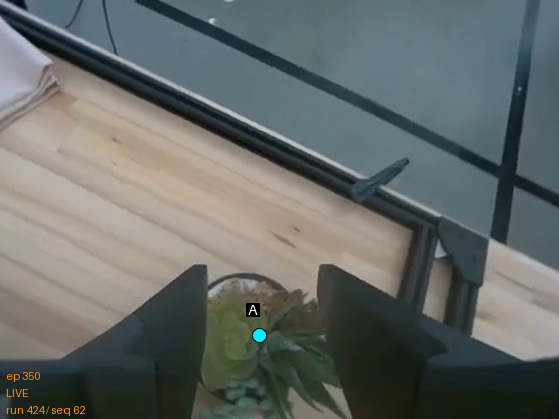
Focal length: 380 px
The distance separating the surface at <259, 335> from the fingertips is 19.0 centimetres.
